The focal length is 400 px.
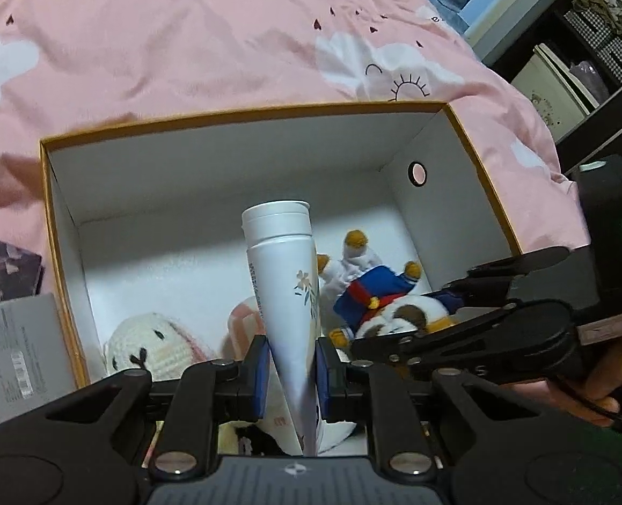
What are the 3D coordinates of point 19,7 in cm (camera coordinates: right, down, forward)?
(-29.1, -24.9, 26.4)

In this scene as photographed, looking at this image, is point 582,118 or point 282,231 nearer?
point 282,231

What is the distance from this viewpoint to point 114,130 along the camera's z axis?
18.4 centimetres

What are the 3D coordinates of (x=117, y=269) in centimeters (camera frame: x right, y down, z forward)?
(-13.9, 1.2, 26.4)

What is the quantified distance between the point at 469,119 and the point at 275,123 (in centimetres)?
28.9

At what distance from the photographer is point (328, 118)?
25.5cm

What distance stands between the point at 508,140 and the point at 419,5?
1.272ft

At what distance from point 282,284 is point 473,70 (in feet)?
1.60

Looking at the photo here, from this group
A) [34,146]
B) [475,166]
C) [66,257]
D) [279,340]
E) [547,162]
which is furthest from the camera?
[547,162]

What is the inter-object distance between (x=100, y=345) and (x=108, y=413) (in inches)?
7.80

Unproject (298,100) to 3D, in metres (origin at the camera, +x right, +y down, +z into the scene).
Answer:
(-0.010, -0.138, 0.345)

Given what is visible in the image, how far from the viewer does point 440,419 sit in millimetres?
83

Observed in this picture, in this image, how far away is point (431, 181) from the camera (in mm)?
325

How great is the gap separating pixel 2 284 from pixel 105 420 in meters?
0.21

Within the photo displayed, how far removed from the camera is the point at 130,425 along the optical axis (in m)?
0.07

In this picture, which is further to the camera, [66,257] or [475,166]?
[475,166]

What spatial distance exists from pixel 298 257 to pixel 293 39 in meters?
0.32

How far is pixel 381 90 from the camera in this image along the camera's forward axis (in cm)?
42.6

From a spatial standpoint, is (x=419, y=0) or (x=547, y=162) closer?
(x=547, y=162)

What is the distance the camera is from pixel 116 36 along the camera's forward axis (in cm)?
27.9

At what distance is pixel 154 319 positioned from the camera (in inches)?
8.70

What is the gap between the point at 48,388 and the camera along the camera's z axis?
19.4 centimetres

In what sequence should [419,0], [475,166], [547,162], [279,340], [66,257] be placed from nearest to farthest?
[279,340] → [66,257] → [475,166] → [547,162] → [419,0]
